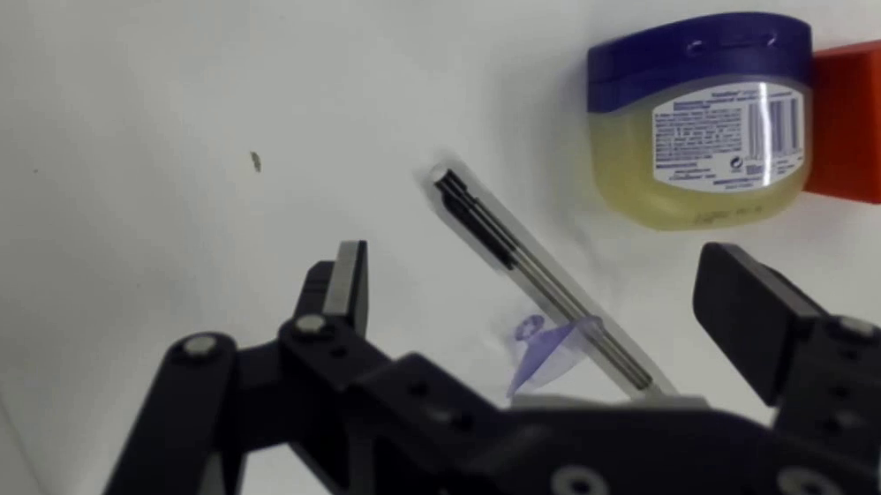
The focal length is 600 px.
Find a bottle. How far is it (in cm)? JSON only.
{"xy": [699, 82], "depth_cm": 18.7}
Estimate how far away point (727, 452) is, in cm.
7.9
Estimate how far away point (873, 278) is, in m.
0.252
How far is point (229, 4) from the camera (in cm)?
21.0
